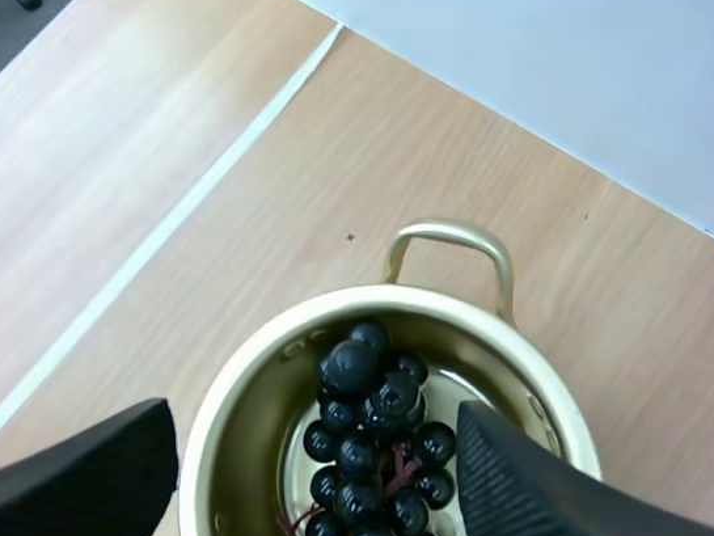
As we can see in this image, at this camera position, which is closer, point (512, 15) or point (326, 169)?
point (512, 15)

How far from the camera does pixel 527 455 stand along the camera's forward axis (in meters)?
0.084

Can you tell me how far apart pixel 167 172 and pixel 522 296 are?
0.807ft

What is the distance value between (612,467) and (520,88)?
20.2 cm

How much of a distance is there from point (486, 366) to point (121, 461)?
0.170 metres

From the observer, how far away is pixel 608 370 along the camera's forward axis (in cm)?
25.3

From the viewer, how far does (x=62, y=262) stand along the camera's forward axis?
1.140 feet

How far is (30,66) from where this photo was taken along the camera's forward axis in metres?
0.413

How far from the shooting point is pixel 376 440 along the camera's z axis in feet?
0.741

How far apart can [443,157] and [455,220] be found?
0.041m

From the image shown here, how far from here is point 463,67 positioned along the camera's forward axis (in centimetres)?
30.2

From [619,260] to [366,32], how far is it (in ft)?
0.722

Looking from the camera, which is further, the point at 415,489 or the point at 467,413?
the point at 415,489

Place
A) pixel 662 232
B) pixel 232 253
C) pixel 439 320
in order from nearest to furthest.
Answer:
pixel 439 320 < pixel 662 232 < pixel 232 253

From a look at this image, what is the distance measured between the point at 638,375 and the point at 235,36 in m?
0.345

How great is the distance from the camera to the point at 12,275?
1.158 ft

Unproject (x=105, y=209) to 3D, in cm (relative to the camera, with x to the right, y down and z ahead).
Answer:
(-17.2, -4.0, 35.4)

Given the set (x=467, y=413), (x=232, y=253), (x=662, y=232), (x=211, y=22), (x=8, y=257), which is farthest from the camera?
(x=211, y=22)

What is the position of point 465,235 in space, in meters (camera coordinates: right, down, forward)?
(0.042, -0.013, 0.196)

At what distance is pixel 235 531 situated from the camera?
21.9 cm

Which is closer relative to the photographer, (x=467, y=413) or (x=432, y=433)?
(x=467, y=413)

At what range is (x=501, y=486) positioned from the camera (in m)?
0.084

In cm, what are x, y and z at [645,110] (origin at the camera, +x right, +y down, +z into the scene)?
(13.1, -7.2, 22.8)
